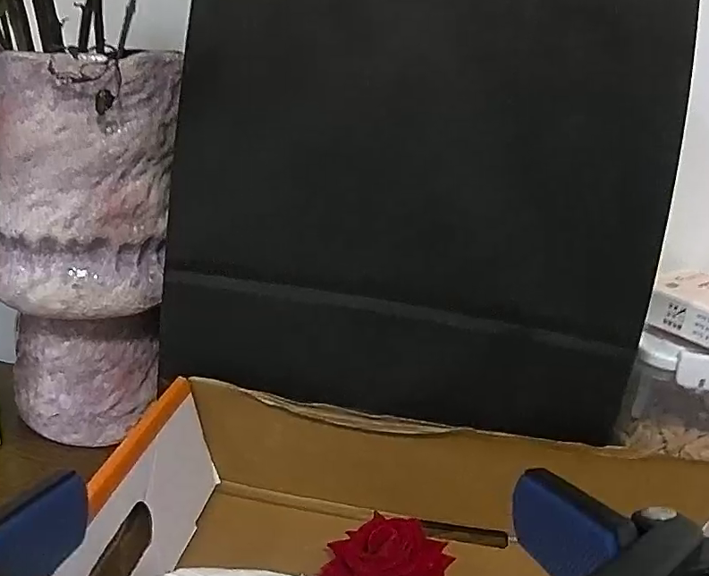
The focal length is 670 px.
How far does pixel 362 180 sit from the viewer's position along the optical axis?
32.4 cm

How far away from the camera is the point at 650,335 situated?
0.35 metres

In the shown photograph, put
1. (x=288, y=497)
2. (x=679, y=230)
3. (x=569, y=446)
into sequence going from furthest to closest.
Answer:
(x=679, y=230), (x=288, y=497), (x=569, y=446)

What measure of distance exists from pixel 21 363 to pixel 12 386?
6.0 centimetres

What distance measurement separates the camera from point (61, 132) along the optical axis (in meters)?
0.31

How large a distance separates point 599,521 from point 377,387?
0.25 m

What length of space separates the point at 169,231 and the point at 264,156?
0.06 m

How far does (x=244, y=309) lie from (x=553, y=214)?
0.17 metres

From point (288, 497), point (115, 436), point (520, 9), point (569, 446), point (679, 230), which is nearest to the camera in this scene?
point (520, 9)

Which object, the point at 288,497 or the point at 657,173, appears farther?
the point at 288,497

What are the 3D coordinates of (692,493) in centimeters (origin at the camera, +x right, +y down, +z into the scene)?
(19.5, 11.4, 33.3)

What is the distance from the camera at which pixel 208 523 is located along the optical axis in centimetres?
33.7

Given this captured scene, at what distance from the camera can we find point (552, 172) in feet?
1.01

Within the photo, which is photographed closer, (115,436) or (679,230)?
(115,436)

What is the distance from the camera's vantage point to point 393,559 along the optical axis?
0.29m

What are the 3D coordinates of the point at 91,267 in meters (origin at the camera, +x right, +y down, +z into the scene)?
(-0.141, -0.012, 0.341)

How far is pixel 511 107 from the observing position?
0.30m

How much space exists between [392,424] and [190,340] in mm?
117

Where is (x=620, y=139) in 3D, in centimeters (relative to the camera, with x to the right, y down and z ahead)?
(12.7, -7.1, 29.6)

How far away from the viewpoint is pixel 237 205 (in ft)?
1.09

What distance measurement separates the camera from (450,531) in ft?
1.18

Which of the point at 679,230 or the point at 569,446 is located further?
the point at 679,230

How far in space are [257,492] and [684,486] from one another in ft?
0.80
